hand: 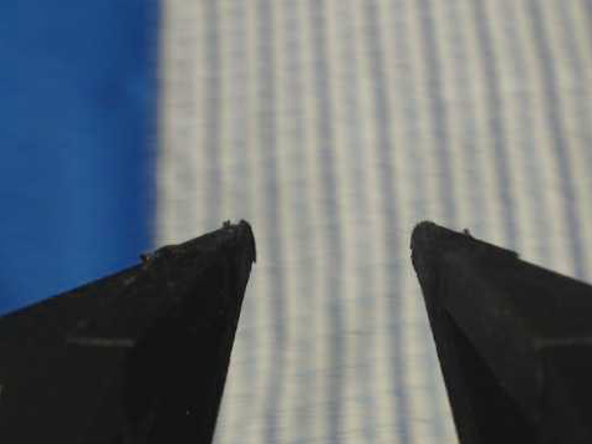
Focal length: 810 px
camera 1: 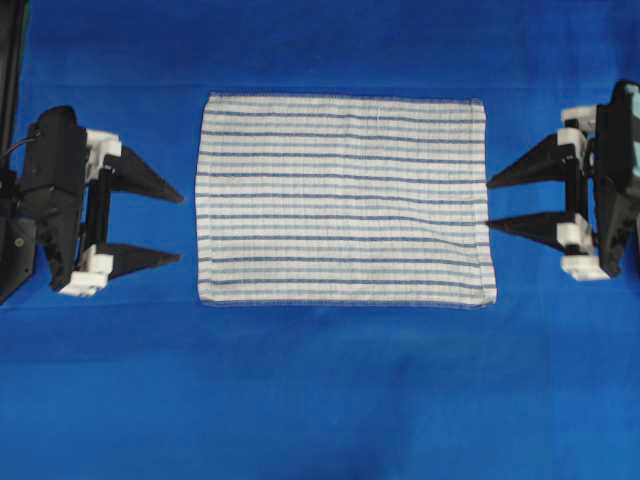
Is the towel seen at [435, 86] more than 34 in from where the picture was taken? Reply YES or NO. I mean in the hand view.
NO

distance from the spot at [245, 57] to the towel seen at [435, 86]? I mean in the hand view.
As the crow flies, the spot at [245, 57] to the towel seen at [435, 86] is 3.7 in.

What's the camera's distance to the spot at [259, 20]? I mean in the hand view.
Looking through the camera, the spot at [259, 20] is about 16.0 in away.

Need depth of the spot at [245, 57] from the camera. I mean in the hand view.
The spot at [245, 57] has a depth from the camera of 15.6 in.

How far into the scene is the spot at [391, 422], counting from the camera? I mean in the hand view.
The distance between the camera and the spot at [391, 422] comes out to 12.7 in.

